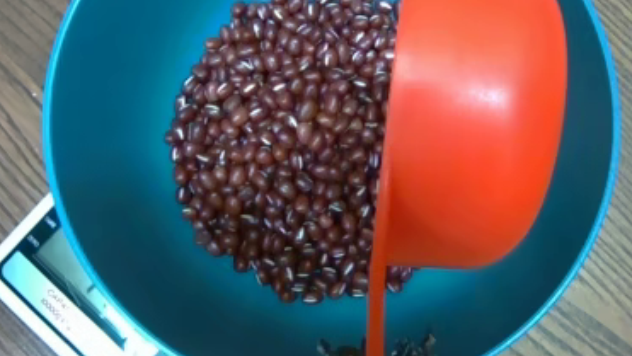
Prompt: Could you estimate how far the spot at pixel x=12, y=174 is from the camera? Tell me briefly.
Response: It's about 26.9 cm away.

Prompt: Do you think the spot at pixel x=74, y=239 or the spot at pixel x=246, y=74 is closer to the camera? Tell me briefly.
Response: The spot at pixel x=74, y=239 is the nearer one.

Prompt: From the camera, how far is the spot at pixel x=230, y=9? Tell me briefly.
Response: Roughly 21.6 cm.

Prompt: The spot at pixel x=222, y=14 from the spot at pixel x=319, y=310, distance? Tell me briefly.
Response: Around 11.7 cm, point to point.

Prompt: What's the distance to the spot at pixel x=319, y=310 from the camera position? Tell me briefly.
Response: About 20.7 cm.

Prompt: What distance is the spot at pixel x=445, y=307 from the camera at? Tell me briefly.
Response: 19.0 cm, roughly.

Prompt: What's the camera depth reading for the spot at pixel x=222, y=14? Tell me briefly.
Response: About 21.5 cm from the camera.

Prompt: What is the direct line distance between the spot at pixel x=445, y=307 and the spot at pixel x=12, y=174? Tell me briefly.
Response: Roughly 20.3 cm in a straight line.

